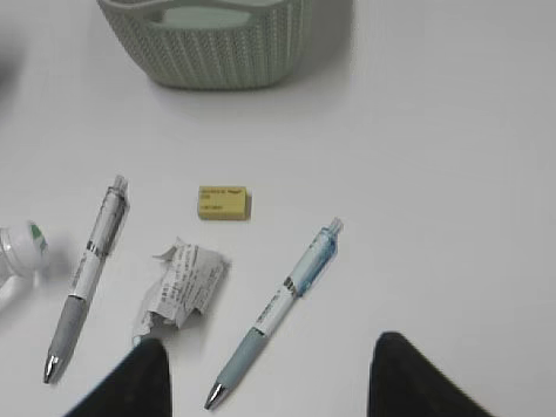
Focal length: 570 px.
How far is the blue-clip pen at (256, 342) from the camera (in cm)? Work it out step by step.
True size ≈ 14.4 cm
Edges: (209, 409), (341, 222)
Size in the image = sqrt((341 - 209)^2 + (409 - 222)^2) = 229 px
Distance = focal length * true size / size in the image = 570 * 14.4 / 229 = 35.8 cm
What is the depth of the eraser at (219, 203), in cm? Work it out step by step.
True size ≈ 3.2 cm
Edges: (198, 203), (246, 203)
Size in the image = 246 - 198 = 48 px
Distance = focal length * true size / size in the image = 570 * 3.2 / 48 = 38.0 cm
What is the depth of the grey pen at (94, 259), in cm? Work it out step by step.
True size ≈ 14.4 cm
Edges: (48, 381), (125, 179)
Size in the image = sqrt((125 - 48)^2 + (381 - 179)^2) = 216 px
Distance = focal length * true size / size in the image = 570 * 14.4 / 216 = 38.0 cm
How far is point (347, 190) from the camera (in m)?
0.390
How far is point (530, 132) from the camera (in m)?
0.401
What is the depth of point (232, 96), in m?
0.431
